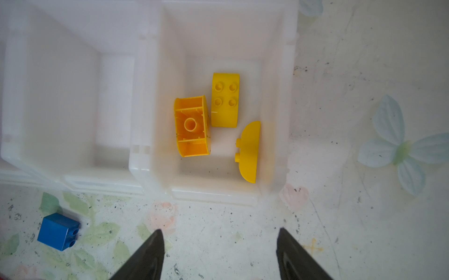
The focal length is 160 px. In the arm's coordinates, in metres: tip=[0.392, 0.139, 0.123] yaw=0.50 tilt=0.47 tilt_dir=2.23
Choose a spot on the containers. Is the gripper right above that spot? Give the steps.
Containers: pixel (213, 194)
Spot straight below the gripper: (227, 195)
Offset right in the image ~ -0.014 m
Offset up in the image ~ 0.001 m
Image right, in the arm's axes = (cos(yaw), sin(yaw)) = (cos(0.50), sin(0.50)) = (0.878, 0.479)
Image up, in the arm's axes = (-sin(yaw), cos(yaw)) = (-0.479, 0.878)
Move = offset right * image right + offset up * image up = -0.014 * (0.878, 0.479) + 0.001 * (-0.479, 0.878) = (-0.013, -0.006) m
Target = tip + move = (0.392, 0.139) + (-0.013, -0.006) = (0.379, 0.133) m
Length of the move = sqrt((-0.013)**2 + (-0.006)**2) = 0.014 m
Lined up (within 0.02 m)? 0.014 < 0.02, so yes
